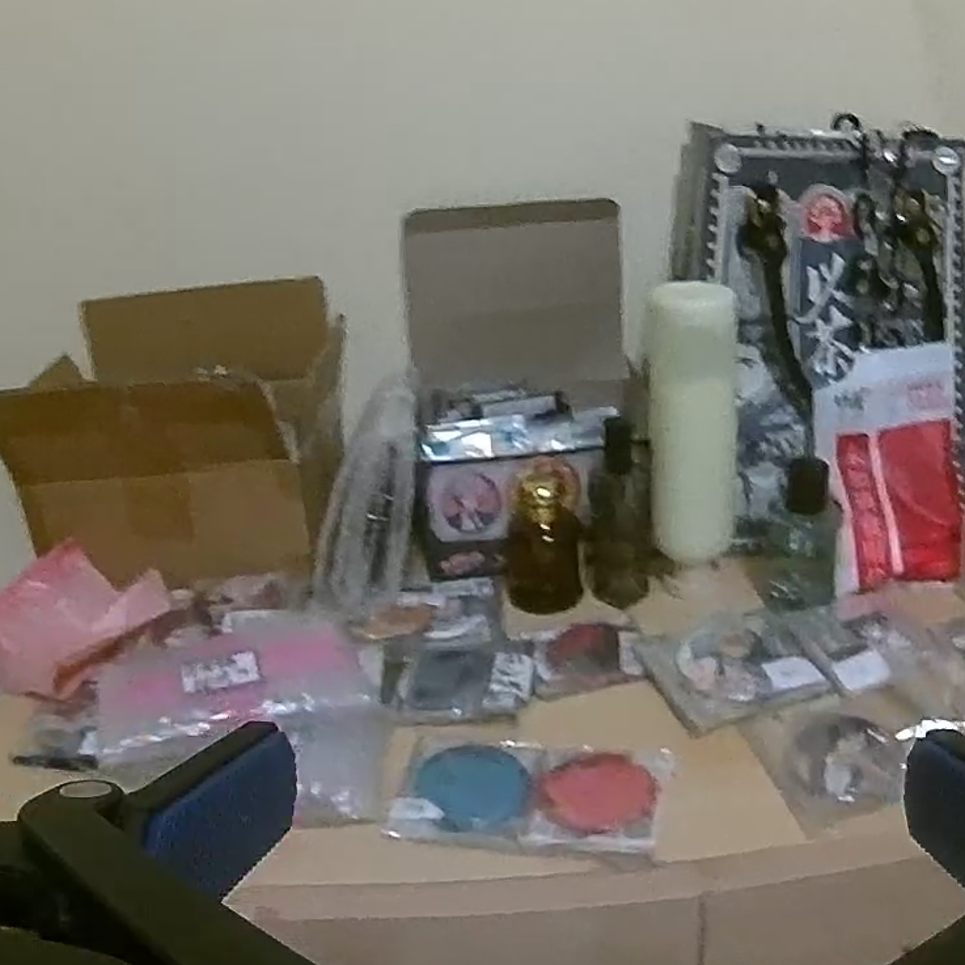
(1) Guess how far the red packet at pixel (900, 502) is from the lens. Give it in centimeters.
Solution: 59.0 cm
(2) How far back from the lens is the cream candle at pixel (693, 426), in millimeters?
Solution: 553 mm
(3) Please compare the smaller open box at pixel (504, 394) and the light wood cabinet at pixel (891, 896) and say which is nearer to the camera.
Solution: The light wood cabinet
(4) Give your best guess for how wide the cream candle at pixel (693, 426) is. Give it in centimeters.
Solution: 5.2 cm
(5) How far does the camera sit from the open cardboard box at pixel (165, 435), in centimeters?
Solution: 53.3 cm
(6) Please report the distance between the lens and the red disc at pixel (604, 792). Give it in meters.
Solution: 0.444 m
